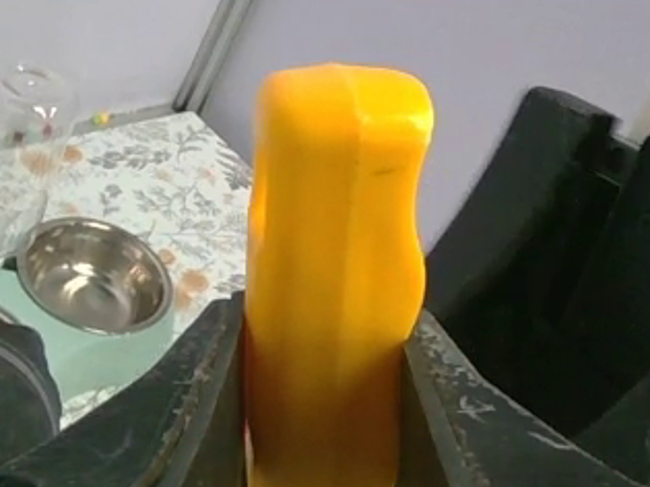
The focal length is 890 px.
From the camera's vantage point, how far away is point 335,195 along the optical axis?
0.113 m

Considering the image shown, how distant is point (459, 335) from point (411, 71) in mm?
803

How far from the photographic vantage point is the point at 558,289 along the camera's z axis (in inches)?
7.56

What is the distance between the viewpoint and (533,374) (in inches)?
7.71

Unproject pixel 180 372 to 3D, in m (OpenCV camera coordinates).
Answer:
(-0.018, 0.016, 0.110)

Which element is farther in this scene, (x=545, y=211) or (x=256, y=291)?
(x=545, y=211)

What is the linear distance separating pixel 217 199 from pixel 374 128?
2.968ft

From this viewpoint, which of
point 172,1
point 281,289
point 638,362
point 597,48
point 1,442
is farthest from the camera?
point 172,1

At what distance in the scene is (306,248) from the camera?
116 millimetres

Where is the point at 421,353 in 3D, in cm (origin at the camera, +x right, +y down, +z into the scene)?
(1.3, 1.5, 11.8)

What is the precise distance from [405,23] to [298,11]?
14.2 cm

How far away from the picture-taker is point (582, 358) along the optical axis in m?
0.189

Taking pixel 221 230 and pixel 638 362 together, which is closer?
pixel 638 362

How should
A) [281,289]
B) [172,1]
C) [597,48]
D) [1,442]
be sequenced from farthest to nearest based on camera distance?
[172,1]
[597,48]
[1,442]
[281,289]

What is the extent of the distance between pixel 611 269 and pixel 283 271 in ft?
0.309

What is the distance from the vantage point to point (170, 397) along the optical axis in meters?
0.101

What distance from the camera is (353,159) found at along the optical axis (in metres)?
0.111

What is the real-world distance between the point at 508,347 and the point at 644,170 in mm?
47

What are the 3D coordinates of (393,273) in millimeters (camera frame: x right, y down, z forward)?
(9, 4, 118)

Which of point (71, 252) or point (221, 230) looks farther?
point (221, 230)

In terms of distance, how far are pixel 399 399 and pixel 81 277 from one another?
696 millimetres

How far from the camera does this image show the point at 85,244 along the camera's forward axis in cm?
78.9

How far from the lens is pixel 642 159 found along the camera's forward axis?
18.2cm
